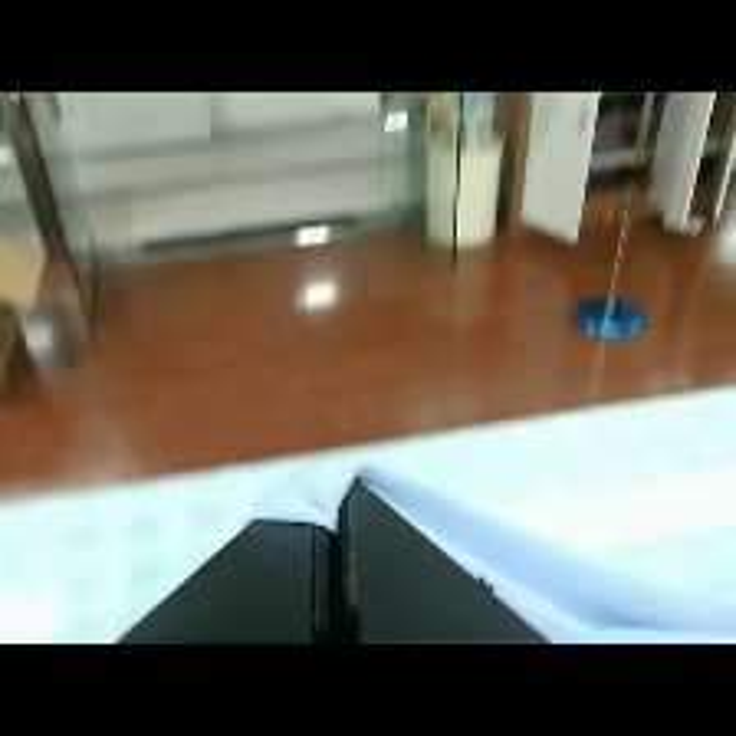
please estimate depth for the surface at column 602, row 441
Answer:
Around 41.0 in.
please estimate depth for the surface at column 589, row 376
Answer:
Around 64.3 in.
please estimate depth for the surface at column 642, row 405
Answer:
Around 43.2 in.
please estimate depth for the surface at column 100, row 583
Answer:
Around 35.0 in.
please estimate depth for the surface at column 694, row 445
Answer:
Around 40.4 in.
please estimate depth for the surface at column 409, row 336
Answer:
Around 69.3 in.
